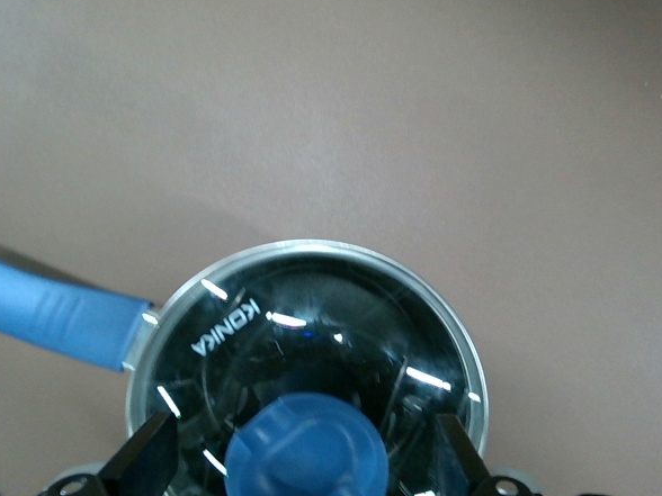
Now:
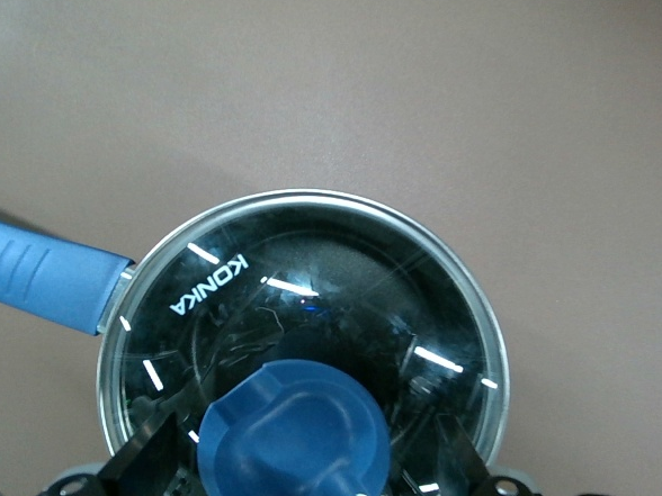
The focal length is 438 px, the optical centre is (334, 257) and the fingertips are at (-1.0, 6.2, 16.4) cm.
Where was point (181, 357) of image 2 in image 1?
[197, 385]
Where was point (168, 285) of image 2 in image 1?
[188, 326]
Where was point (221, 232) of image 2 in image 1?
[234, 280]
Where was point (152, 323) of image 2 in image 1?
[172, 358]
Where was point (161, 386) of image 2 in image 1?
[177, 409]
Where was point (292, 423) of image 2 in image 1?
[304, 448]
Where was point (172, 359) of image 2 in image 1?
[188, 387]
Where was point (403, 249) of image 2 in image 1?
[393, 283]
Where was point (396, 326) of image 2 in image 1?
[390, 356]
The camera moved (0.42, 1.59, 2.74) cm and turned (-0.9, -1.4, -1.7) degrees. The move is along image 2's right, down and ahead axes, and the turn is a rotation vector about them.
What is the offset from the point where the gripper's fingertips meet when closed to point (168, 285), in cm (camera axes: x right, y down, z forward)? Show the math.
In image 1: (188, 326)
Lens distortion: small
With the camera's turn undone = (188, 326) rotated by (0.9, 1.4, 1.7) degrees = (198, 314)
Disparity in x = 198 - 168 = 30 px
Pixels from centre = 198 - 334 = -136 px
Depth = (focal length × move right - pixels from centre × move ahead) / disparity = (438 × 0.42 - (-136) × 2.74) / 30 = (183.96 - (-372.64)) / 30 = 556.6 / 30 = 18.6 cm
Right of the camera = (x - centre x) × depth / focal length = (168 - 334) × 18.6 / 438 = -7.0 cm
Down from the camera = (y - centre y) × depth / focal length = (285 - 257) × 18.6 / 438 = 1.2 cm
Offset = (right, down, depth) - fingertips = (-7.0, 1.2, 18.6) - (-1.0, 6.2, 16.4) = (-6.0, -5.0, 2.2) cm
Is that point where the fingertips would close? no
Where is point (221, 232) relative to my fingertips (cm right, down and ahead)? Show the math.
In image 1: (234, 280)
Lens distortion: small
With the camera's turn undone = (234, 280) rotated by (0.9, 1.4, 1.7) degrees = (245, 270)
Disparity in y = 270 - 232 = 38 px
Pixels from centre = 270 - 257 = 13 px
Depth = (focal length × move down - pixels from centre × move ahead) / disparity = (438 × 1.59 - 13 × 2.74) / 38 = (696.42 - 35.62) / 38 = 660.8 / 38 = 17.4 cm
Right of the camera = (x - centre x) × depth / focal length = (221 - 334) × 17.4 / 438 = -4.5 cm
Down from the camera = (y - centre y) × depth / focal length = (232 - 257) × 17.4 / 438 = -1.0 cm
Offset = (right, down, depth) - fingertips = (-4.5, -1.0, 17.4) - (-1.0, 6.2, 16.4) = (-3.5, -7.2, 1.0) cm
Is that point where the fingertips would close? no
